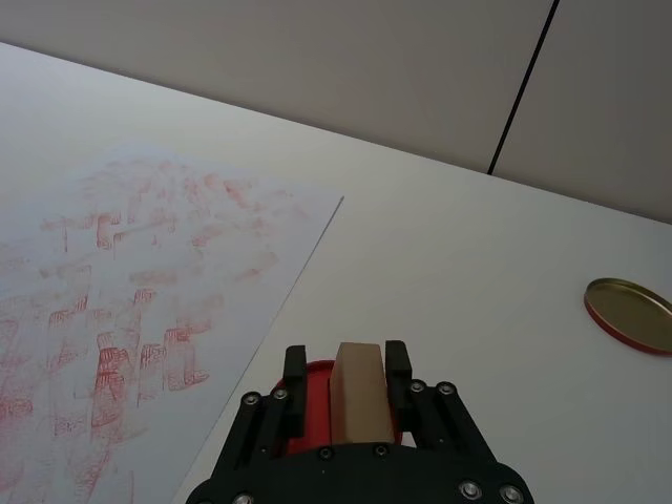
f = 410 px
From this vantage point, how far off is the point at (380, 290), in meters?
0.278
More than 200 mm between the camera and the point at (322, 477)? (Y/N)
N
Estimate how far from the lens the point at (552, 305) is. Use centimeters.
29.3
